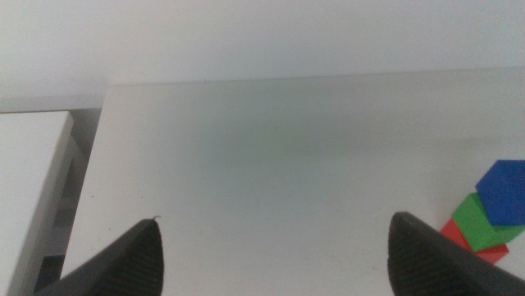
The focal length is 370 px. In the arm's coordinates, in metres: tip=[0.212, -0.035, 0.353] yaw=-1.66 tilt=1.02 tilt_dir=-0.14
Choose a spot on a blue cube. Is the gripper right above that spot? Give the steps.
Blue cube: at (504, 191)
Going straight down, the gripper lands: below the picture
Offset right in the picture ~ 0.249 m
Offset up in the picture ~ 0.141 m
Picture right, in the arm's axes = (cos(yaw), sin(yaw)) = (cos(-1.66), sin(-1.66)) = (-0.089, -0.996)
Picture up, in the arm's axes = (-sin(yaw), cos(yaw)) = (0.996, -0.089)
Move = offset right * picture right + offset up * picture up = 0.249 * (-0.089, -0.996) + 0.141 * (0.996, -0.089) = (0.118, -0.261) m
New position = tip + move = (0.212, -0.035) + (0.118, -0.261) = (0.330, -0.296) m
Distance to move = sqrt(0.118**2 + (-0.261)**2) = 0.286 m
Lined up (within 0.02 m)? 0.286 >= 0.02, so no
